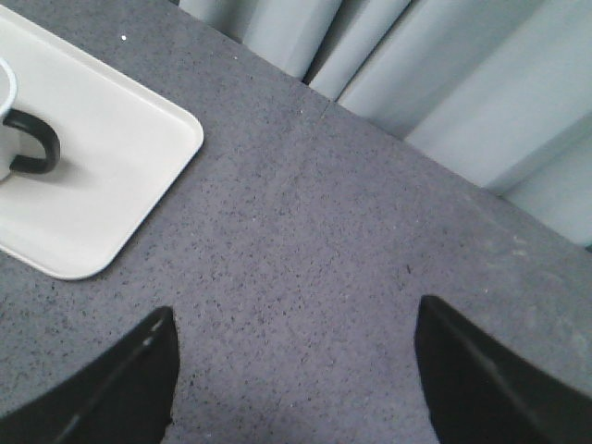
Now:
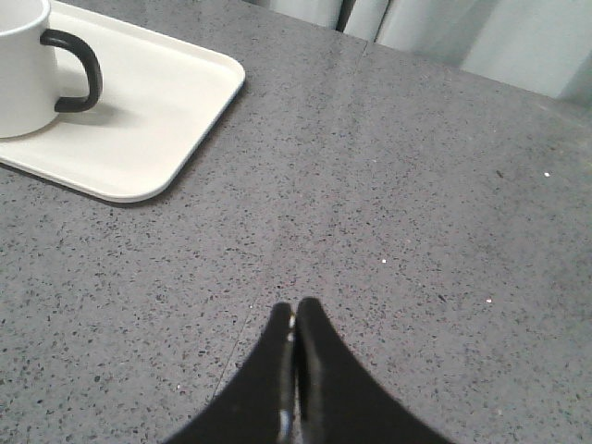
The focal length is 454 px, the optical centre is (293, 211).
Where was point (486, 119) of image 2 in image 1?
[413, 206]
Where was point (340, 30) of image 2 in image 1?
[306, 84]
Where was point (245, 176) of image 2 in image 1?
[184, 253]
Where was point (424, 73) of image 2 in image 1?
[372, 146]
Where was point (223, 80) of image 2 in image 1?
[182, 139]
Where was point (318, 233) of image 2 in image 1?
[239, 321]
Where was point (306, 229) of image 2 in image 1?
[229, 316]
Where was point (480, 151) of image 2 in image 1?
[399, 242]
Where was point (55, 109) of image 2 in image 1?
[11, 168]
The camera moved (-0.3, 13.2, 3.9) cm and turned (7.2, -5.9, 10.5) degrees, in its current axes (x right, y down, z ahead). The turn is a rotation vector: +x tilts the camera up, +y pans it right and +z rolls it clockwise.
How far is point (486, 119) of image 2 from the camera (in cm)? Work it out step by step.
Same point in image 1: (413, 206)
Lens distortion: small
With the camera's turn undone = (413, 206) rotated by (-7.2, 5.9, -10.5) degrees = (467, 237)
Parallax in y = 237 - 119 = 118 px
Pixels from centre = 237 - 211 = 26 px
Depth = (focal length * move down - pixels from centre * move ahead) / parallax = (454 * 13.2 - 26 * 3.9) / 118 = (5992.8 - 101.4) / 118 = 5891.4 / 118 = 49.9 cm
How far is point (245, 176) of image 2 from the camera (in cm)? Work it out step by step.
Same point in image 1: (184, 253)
Lens distortion: small
With the camera's turn undone = (184, 253) rotated by (-7.2, 5.9, -10.5) degrees = (245, 325)
Parallax in y = 325 - 176 = 149 px
Pixels from centre = 325 - 211 = 114 px
Depth = (focal length * move down - pixels from centre * move ahead) / parallax = (454 * 13.2 - 114 * 3.9) / 149 = (5992.8 - 444.6) / 149 = 5548.2 / 149 = 37.2 cm
